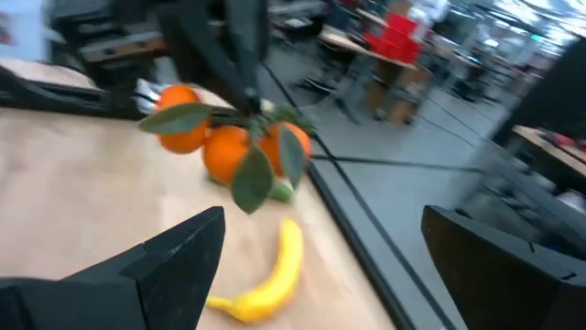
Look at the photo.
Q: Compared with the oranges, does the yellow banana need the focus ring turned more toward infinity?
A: yes
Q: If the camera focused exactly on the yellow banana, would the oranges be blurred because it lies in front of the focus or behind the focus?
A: in front of the focus
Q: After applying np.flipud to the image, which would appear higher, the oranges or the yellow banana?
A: the yellow banana
